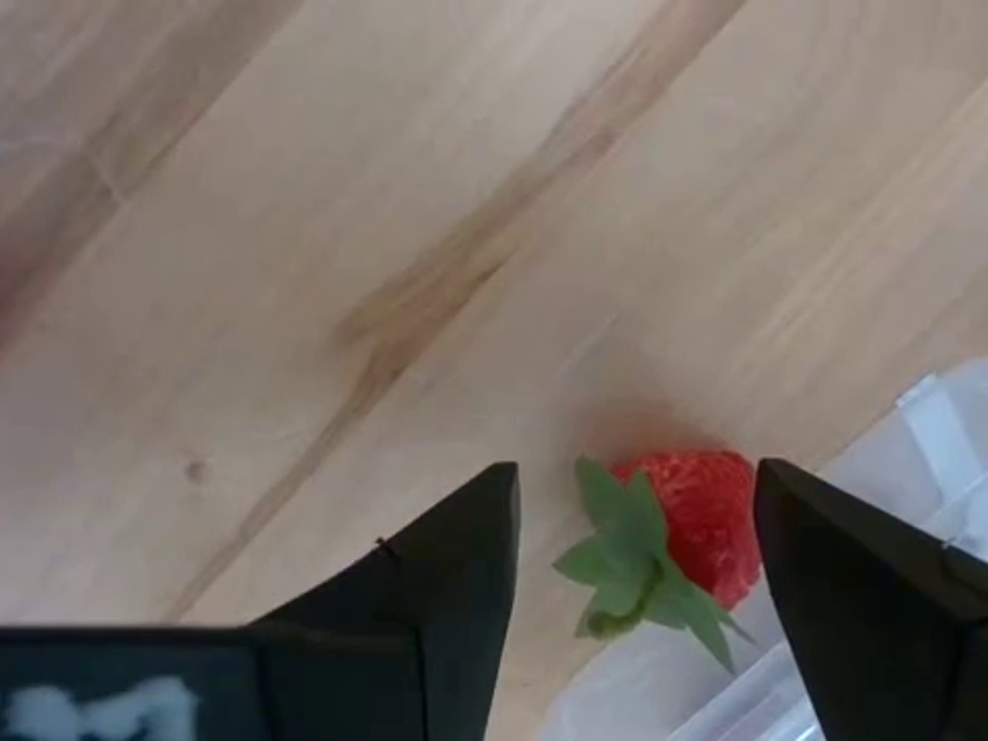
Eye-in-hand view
How far is the red strawberry at pixel (702, 523) beyond where the jaws currently end, along the gripper axis? Reply in plain English.
Around 1.6 centimetres forward.

Do the fingers need to come up or go down in the wrist cam's view to aim at the red strawberry at pixel (702, 523)? Reply in plain English.
That's a move down.

